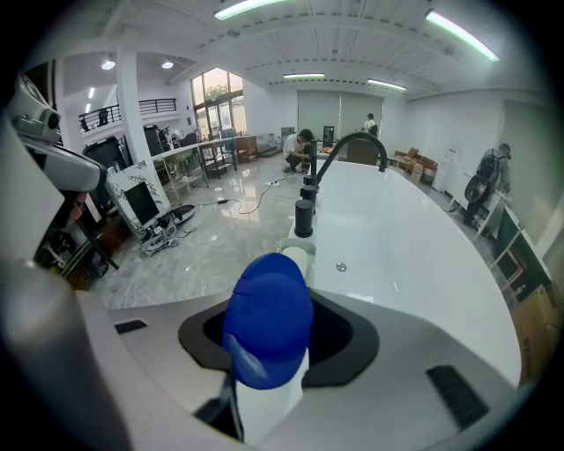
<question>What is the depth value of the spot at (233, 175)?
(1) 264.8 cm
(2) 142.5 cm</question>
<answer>(1)</answer>
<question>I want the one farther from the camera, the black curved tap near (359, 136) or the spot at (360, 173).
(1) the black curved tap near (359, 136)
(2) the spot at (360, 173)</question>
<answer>(2)</answer>
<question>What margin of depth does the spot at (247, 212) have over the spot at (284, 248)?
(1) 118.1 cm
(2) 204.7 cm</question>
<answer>(1)</answer>
